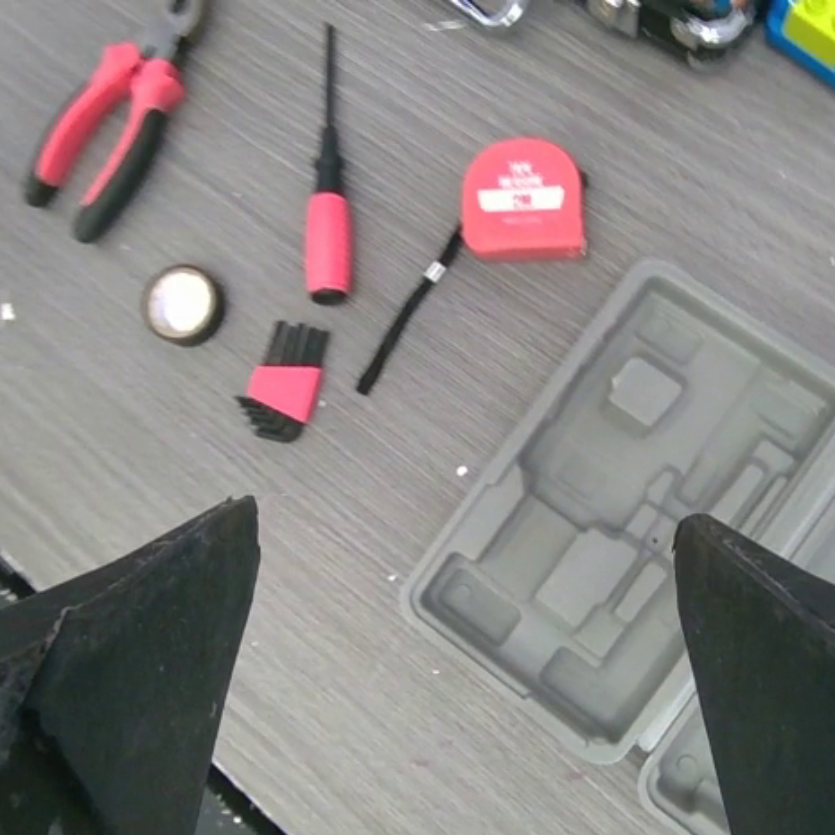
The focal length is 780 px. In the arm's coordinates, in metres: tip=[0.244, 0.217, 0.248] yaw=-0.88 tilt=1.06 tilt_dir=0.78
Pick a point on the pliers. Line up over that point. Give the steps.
Pliers: at (133, 76)
Going straight down, the gripper lands at: (547, 550)
Error right in the image: about -0.224 m
Error up in the image: about 0.260 m
Image right, in the arm's axes = (cos(yaw), sin(yaw)) = (cos(-0.88), sin(-0.88)) = (0.637, -0.771)
Image up, in the arm's axes = (-sin(yaw), cos(yaw)) = (0.771, 0.637)
Move = error right * image right + error up * image up = -0.224 * (0.637, -0.771) + 0.260 * (0.771, 0.637) = (0.058, 0.338) m
New position = tip + move = (0.244, 0.217) + (0.058, 0.338) = (0.302, 0.555) m
Distance to move = sqrt(0.058^2 + 0.338^2) = 0.343 m
Lined up before moving (within 0.02 m)? 0.343 >= 0.02, so no
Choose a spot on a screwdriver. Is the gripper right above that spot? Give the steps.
Screwdriver: at (329, 216)
Going straight down, the gripper lands at: (547, 550)
Error right in the image: about -0.106 m
Error up in the image: about 0.167 m
Image right, in the arm's axes = (cos(yaw), sin(yaw)) = (cos(-0.88), sin(-0.88)) = (0.637, -0.771)
Image up, in the arm's axes = (-sin(yaw), cos(yaw)) = (0.771, 0.637)
Move = error right * image right + error up * image up = -0.106 * (0.637, -0.771) + 0.167 * (0.771, 0.637) = (0.061, 0.188) m
New position = tip + move = (0.244, 0.217) + (0.061, 0.188) = (0.305, 0.405) m
Distance to move = sqrt(0.061^2 + 0.188^2) = 0.198 m
Lined up (within 0.02 m)? 0.198 >= 0.02, so no
